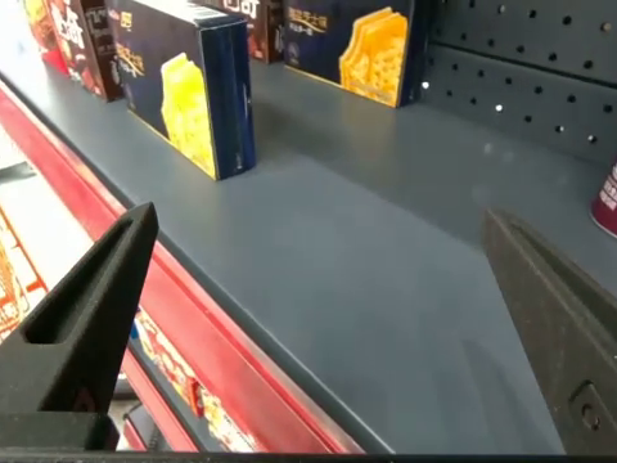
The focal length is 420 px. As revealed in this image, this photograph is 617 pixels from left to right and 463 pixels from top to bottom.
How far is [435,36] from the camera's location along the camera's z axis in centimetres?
42.8

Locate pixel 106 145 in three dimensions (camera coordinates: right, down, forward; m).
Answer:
(-0.187, -0.079, 0.380)

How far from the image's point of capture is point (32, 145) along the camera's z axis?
1.385 feet

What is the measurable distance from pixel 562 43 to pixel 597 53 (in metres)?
0.03

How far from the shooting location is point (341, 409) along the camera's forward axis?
0.20 metres

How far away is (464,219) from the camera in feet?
1.03

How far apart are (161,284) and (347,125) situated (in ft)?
0.78

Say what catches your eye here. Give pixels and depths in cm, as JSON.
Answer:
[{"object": "bare grey shelf board", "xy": [370, 269], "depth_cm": 27.5}]

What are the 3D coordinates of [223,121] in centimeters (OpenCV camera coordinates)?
(-6.4, -8.2, 31.1)

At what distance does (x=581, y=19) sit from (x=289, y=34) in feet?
0.97

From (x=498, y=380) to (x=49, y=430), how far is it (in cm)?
21.7

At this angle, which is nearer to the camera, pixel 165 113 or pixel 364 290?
pixel 364 290

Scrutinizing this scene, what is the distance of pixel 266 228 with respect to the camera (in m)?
0.30

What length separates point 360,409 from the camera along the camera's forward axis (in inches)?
8.10

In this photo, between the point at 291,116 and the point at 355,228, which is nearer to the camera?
the point at 355,228

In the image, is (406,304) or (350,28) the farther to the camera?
(350,28)

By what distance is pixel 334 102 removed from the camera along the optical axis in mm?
453

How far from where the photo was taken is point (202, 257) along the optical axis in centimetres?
27.8
